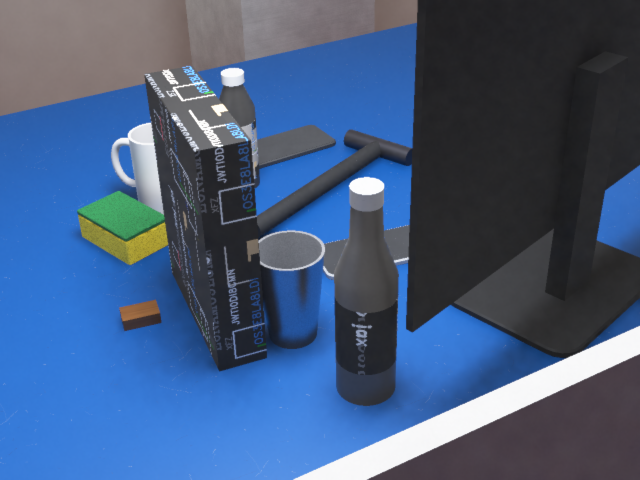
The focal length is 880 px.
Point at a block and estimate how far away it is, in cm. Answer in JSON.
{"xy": [140, 315], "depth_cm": 97.8}
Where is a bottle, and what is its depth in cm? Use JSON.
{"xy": [366, 302], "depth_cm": 80.1}
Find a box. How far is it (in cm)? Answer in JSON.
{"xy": [209, 213], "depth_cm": 81.6}
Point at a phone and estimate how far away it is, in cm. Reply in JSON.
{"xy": [292, 145], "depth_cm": 133.0}
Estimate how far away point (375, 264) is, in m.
0.790
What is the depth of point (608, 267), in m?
1.040
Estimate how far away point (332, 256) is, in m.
1.077
